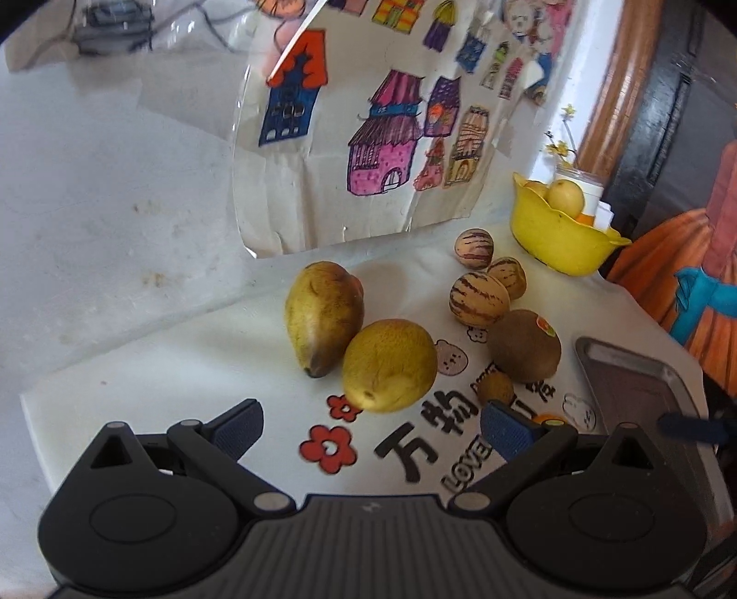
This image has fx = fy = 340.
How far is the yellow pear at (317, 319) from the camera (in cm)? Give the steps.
Physical size: about 6.0 cm
Endpoints: (295, 354), (348, 273)
Apparent size = sqrt((348 - 295)^2 + (354 - 273)^2) = 97 px
Depth = focal length * physical size / apparent size = 340 * 6.0 / 97 = 21.0 cm
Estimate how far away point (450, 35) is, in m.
0.207
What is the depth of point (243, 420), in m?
0.113
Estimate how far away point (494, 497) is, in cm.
6.0
